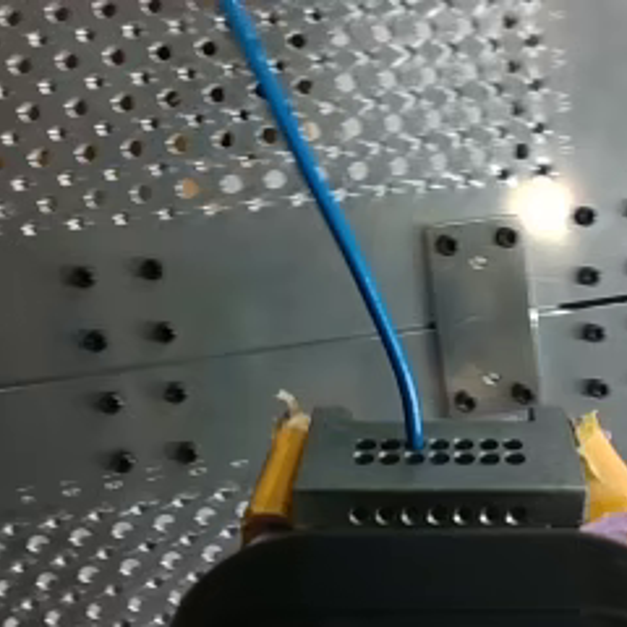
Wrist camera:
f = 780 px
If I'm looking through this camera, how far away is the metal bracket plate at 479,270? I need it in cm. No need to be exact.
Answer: It's about 39 cm away.
